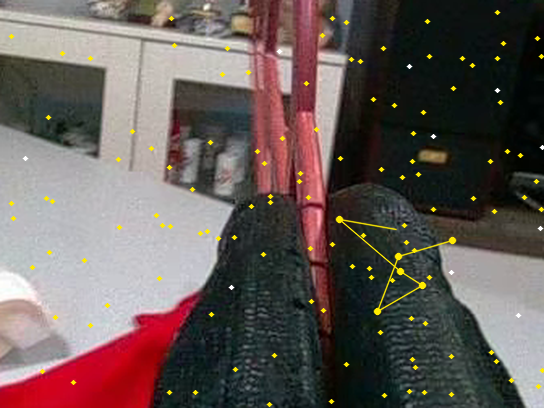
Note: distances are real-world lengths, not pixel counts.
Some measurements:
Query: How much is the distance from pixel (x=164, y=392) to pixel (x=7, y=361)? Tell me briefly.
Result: Just about 384 millimeters.
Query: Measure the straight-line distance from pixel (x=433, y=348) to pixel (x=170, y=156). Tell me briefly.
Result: About 1208 millimeters apart.
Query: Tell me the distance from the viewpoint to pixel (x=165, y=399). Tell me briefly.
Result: Roughly 64 millimeters.
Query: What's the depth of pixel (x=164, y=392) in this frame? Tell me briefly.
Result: Approximately 65 millimeters.
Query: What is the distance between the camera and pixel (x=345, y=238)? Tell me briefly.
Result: 86 millimeters.
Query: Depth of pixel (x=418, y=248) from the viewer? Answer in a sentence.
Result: Pixel (x=418, y=248) sits about 80 millimeters away.
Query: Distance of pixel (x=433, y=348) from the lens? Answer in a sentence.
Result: I'd estimate 63 millimeters.
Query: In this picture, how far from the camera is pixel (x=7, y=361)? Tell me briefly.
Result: Roughly 408 millimeters from the viewpoint.
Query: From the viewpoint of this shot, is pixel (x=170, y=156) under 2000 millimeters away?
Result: yes
